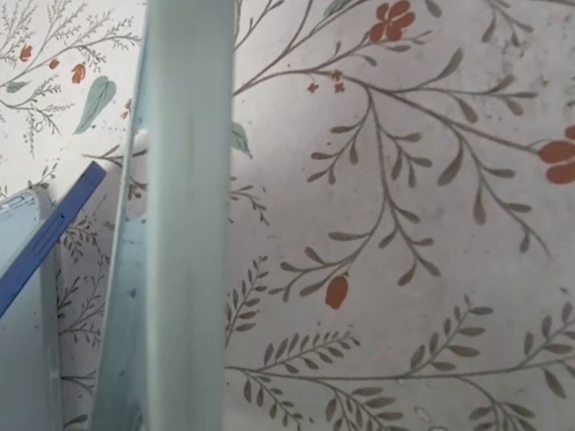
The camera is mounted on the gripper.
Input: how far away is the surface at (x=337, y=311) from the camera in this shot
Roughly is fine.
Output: 19 centimeters
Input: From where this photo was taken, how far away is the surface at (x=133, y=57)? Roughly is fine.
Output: 26 centimeters
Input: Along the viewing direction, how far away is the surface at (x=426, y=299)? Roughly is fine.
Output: 18 centimeters
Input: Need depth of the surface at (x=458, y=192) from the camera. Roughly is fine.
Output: 18 centimeters
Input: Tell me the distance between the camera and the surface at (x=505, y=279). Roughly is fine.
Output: 17 centimeters
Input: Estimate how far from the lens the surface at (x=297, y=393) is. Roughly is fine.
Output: 19 centimeters
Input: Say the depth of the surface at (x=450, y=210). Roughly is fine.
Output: 18 centimeters
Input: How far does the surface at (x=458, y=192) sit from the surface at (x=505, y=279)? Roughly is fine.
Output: 3 centimeters
